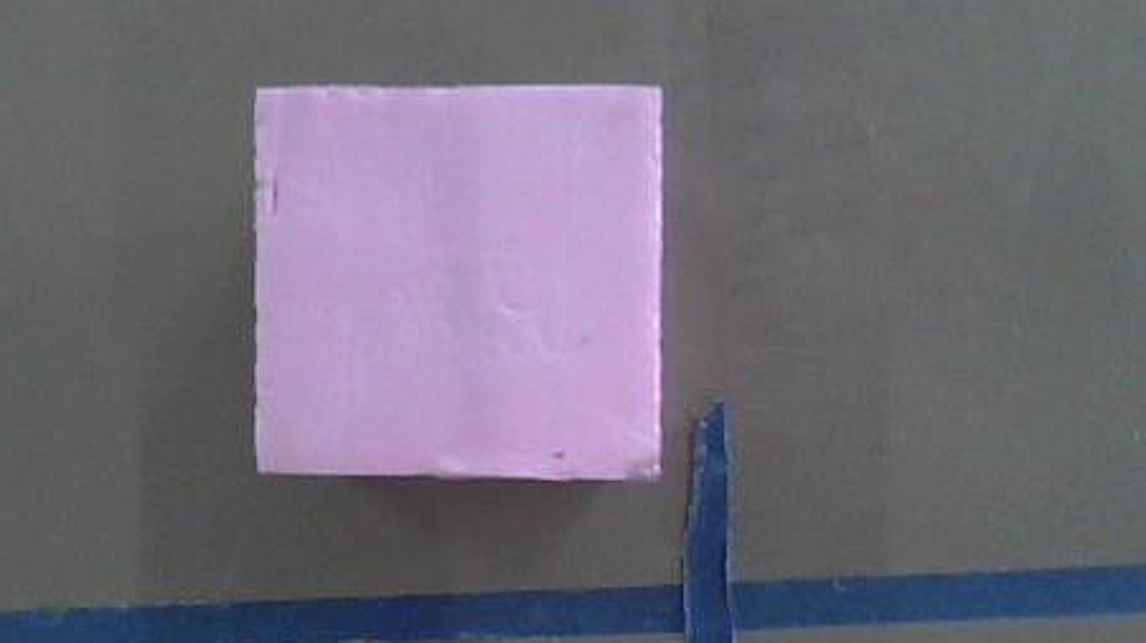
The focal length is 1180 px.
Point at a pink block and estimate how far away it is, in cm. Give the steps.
Location: (463, 240)
Edges: (257, 283), (659, 283)
Size in pixels = 659 - 257 = 402 px
Physical size ≈ 6.0 cm
Distance from the camera = focal length * physical size / size in pixels = 1180 * 6.0 / 402 = 17.6 cm
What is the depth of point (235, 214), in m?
0.235
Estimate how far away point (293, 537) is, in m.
0.236
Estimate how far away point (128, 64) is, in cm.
23.5
